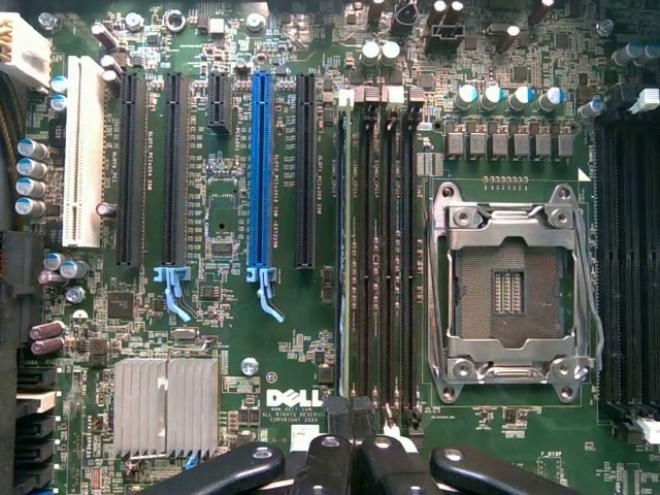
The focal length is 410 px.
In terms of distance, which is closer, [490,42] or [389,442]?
[389,442]

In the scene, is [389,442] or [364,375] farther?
[364,375]

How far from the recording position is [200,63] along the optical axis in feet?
0.644

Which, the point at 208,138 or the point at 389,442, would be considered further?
the point at 208,138

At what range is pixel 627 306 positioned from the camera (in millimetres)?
190

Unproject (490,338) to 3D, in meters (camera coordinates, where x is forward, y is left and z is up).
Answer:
(0.189, -0.075, -0.040)

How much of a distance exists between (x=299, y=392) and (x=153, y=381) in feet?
0.217

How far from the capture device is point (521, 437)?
0.190m

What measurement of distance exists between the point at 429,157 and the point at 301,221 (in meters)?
0.069

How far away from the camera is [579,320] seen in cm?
18.9

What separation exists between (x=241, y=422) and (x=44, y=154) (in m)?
0.159

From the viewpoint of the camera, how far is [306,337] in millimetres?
191

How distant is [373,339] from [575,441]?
10.8 centimetres

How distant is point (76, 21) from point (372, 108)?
0.152 metres

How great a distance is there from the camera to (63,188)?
0.193 meters

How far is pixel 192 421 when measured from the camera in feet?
0.601

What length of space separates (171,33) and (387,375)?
19.5 cm

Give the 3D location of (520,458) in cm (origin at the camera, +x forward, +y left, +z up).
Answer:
(19.0, -9.0, -9.8)

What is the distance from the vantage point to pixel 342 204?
0.185 m

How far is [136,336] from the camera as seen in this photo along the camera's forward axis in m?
0.191

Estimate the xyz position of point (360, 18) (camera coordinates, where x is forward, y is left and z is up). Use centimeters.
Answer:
(19.8, -1.5, 11.5)
